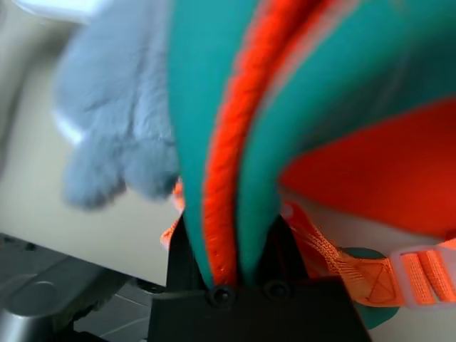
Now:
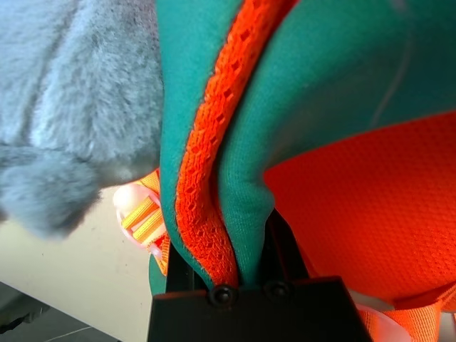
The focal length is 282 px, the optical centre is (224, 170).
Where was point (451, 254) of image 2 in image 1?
out of view
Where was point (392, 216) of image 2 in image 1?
out of view
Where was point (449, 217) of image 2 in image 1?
out of view
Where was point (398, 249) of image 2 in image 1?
out of view
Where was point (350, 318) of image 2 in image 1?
on the gripper
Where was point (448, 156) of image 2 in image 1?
out of view
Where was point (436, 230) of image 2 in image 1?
out of view
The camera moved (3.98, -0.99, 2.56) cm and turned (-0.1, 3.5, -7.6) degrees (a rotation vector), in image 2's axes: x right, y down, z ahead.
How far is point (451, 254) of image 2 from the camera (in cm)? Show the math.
In image 1: out of view, so can't triangulate
Estimated depth ≈ 13.5 cm
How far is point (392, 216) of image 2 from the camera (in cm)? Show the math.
In image 1: out of view, so can't triangulate
Estimated depth ≈ 14.1 cm
